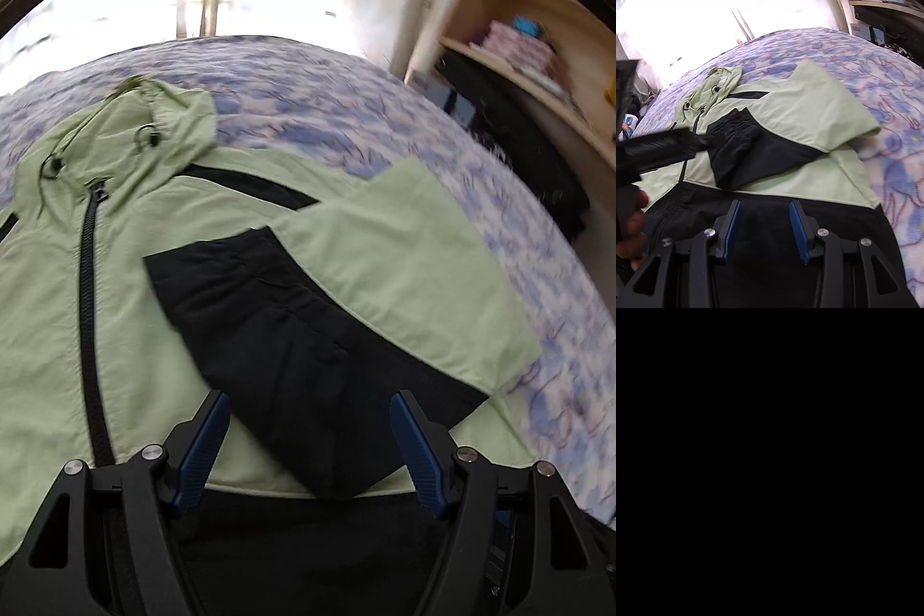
| the spot at pixel (748,73) ↔ the black hem panel at pixel (765,204) distance | 44.6 centimeters. |
| the black hem panel at pixel (765,204) depth | 14.2 centimeters. |
| the spot at pixel (748,73) distance from viewpoint | 44.5 centimeters. |
| distance from camera to the spot at pixel (718,61) | 79.9 centimeters. |
| sensor-to-spot at pixel (849,178) distance | 13.7 centimeters. |
| camera distance the spot at pixel (775,99) minus the spot at pixel (726,242) | 21.4 centimeters. |
